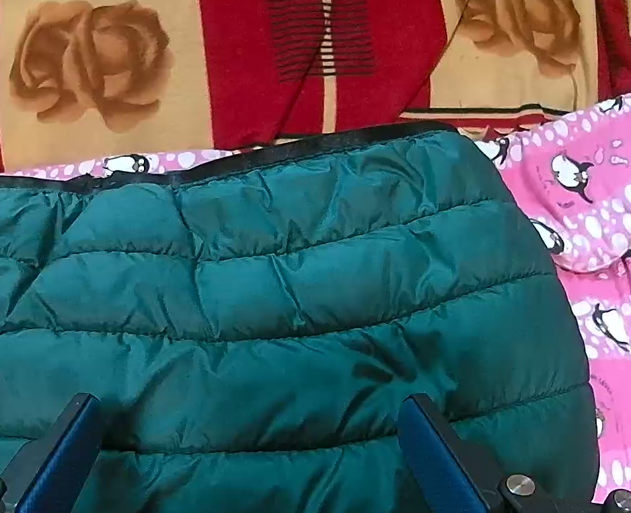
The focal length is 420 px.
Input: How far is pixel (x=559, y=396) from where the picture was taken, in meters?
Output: Around 0.124 metres
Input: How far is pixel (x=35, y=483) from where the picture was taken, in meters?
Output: Around 0.062 metres
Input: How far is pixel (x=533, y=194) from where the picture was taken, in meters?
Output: Around 0.366 metres
